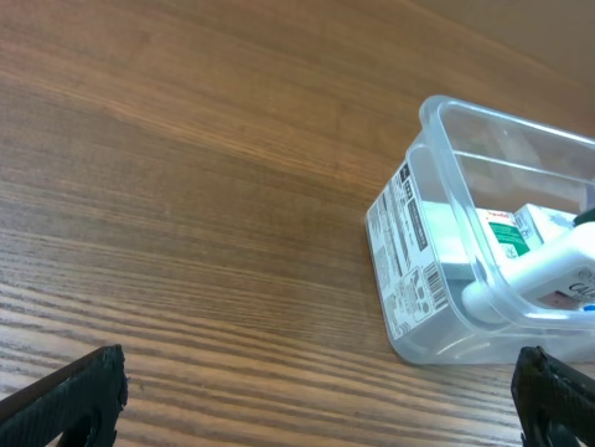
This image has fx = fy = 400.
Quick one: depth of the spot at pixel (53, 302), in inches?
Approximately 7.5 in.
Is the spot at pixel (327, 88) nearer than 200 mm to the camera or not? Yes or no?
no
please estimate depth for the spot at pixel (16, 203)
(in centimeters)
21.2 cm.
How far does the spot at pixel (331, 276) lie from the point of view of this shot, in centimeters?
It's roughly 24.9 cm from the lens.
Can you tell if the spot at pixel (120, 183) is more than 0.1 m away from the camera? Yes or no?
yes
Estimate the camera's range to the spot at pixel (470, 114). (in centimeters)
Its depth is about 22.1 cm.
